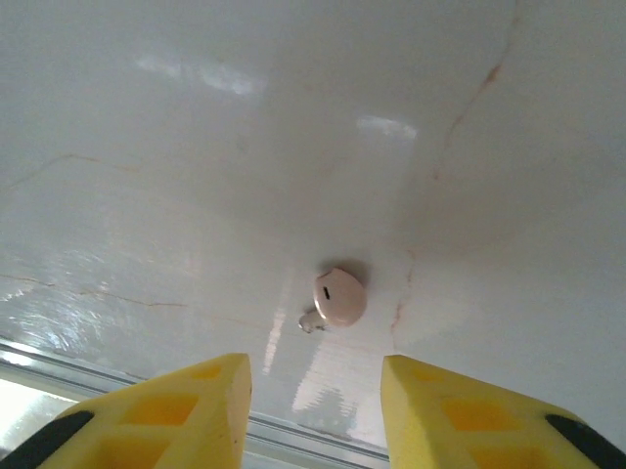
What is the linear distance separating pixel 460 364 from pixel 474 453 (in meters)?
0.085

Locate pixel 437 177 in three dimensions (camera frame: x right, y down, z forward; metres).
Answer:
(0.028, -0.012, 0.084)

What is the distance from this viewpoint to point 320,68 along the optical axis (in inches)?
2.87

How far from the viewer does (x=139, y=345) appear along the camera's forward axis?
178mm

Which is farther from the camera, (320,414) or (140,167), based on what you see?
(320,414)

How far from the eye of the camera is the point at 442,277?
10.6cm

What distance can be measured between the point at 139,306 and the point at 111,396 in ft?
0.288

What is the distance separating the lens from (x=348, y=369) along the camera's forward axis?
0.503 feet

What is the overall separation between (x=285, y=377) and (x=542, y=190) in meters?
0.131

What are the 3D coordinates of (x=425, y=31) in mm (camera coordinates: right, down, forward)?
(20, -34, 65)

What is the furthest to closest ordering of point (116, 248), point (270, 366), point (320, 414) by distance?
1. point (320, 414)
2. point (270, 366)
3. point (116, 248)

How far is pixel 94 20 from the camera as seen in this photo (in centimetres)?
7.5

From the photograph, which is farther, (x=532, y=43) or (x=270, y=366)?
(x=270, y=366)

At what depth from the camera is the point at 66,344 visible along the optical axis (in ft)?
0.640

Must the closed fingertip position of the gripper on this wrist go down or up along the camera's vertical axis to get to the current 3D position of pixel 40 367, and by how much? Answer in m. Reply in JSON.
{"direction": "down", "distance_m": 0.048}

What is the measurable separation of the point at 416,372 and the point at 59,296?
151 mm

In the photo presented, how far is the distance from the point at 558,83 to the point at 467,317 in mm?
72

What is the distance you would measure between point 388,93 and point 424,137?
0.012 meters

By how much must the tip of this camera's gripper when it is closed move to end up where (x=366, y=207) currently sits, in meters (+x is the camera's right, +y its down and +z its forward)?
(0.012, -0.040, 0.000)

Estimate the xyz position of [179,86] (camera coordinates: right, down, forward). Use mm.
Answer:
(-28, -31, 81)

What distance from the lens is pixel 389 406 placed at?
85mm

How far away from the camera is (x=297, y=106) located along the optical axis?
79 mm

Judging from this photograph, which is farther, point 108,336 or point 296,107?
point 108,336

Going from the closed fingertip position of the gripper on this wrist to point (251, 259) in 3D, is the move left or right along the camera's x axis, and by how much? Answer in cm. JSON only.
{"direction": "left", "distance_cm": 1.9}

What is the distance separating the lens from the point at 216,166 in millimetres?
94

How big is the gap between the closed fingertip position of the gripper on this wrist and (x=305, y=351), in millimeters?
58

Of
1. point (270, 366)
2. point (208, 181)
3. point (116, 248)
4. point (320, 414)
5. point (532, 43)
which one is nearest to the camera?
point (532, 43)
